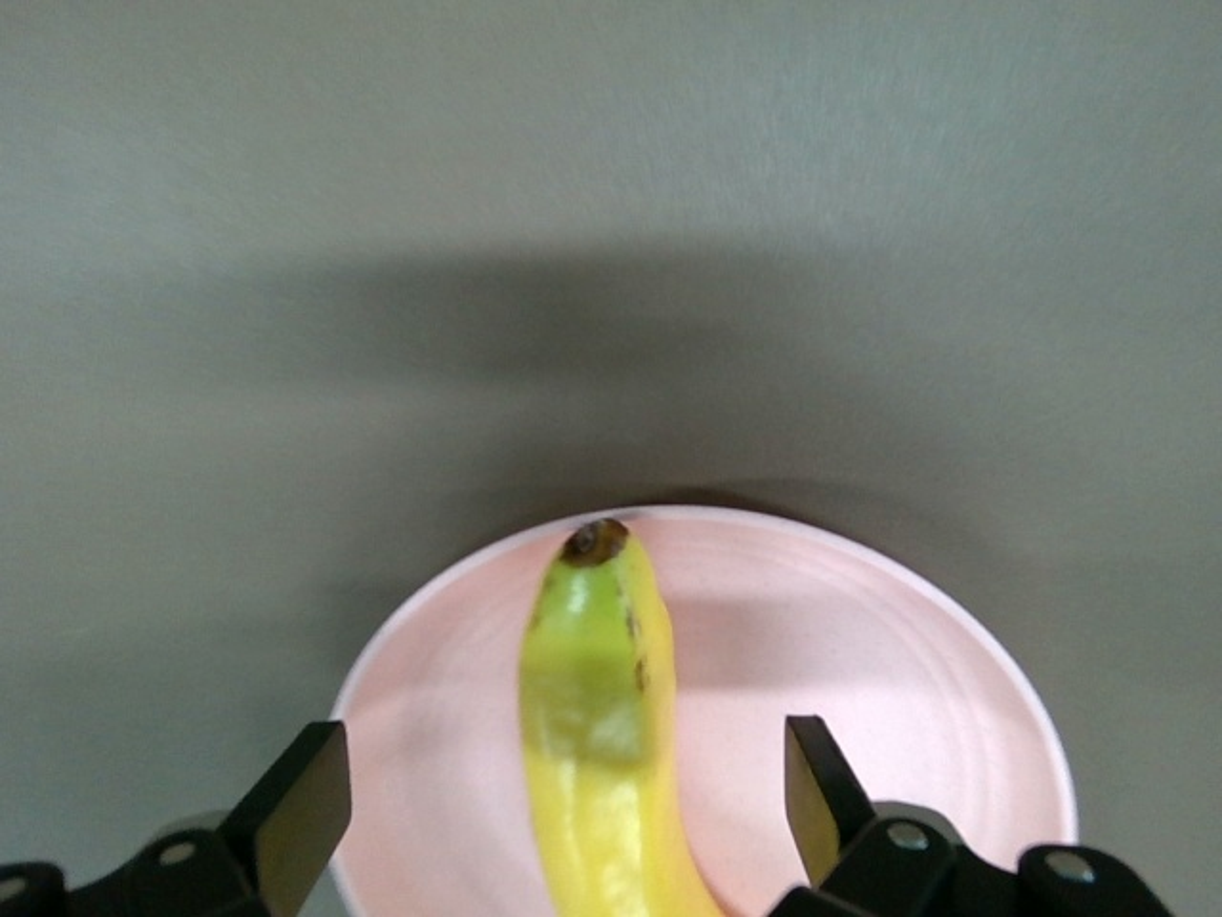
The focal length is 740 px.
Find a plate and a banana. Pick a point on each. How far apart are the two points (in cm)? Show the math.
Plate: pixel (919, 671), depth ≈ 19.7 cm
Banana: pixel (602, 765), depth ≈ 17.9 cm
Difference across the image ≈ 8.6 cm
Depth difference = 19.7 − 17.9 = 1.8 cm
Straight-line distance = √(difference across the image² + depth difference²) = √(8.6² + 1.8²) = 8.8 cm
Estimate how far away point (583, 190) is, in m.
0.176
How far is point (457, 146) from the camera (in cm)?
17.6
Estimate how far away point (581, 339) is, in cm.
18.7
